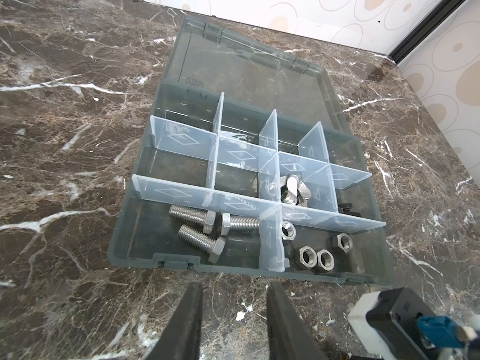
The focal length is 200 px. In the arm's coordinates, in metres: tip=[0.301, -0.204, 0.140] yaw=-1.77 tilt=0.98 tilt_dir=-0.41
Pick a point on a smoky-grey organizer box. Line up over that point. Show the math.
Smoky-grey organizer box: pixel (221, 143)
Where the gripper would land: (193, 295)
Error right in the picture: about 0.013 m
Error up in the picture: about 0.143 m
Picture right, in the arm's axes = (cos(yaw), sin(yaw)) = (cos(-1.77), sin(-1.77)) = (-0.198, -0.980)
Picture up, in the arm's axes = (-sin(yaw), cos(yaw)) = (0.980, -0.198)
Move = error right * picture right + error up * picture up = 0.013 * (-0.198, -0.980) + 0.143 * (0.980, -0.198) = (0.138, -0.041) m
Target = tip + move = (0.301, -0.204) + (0.138, -0.041) = (0.439, -0.245) m
Length of the move = sqrt(0.138^2 + (-0.041)^2) = 0.144 m
Lined up already (within 0.02 m)? 0.144 >= 0.02, so no
